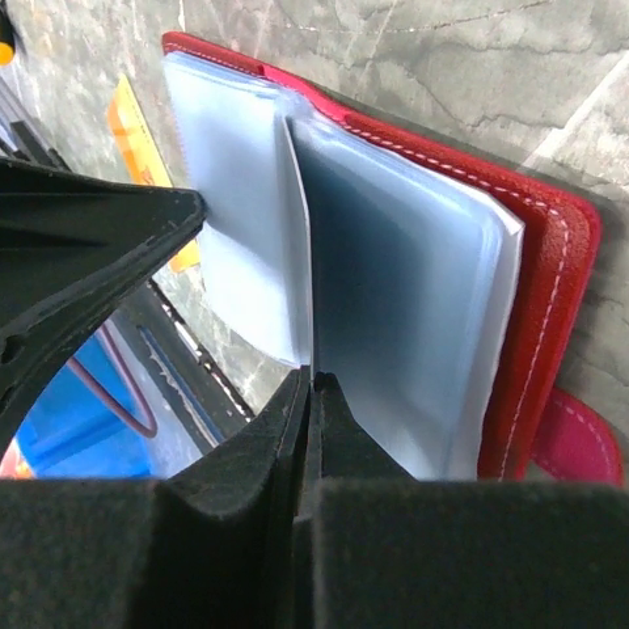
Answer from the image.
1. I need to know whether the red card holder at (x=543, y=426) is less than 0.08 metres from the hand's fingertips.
Yes
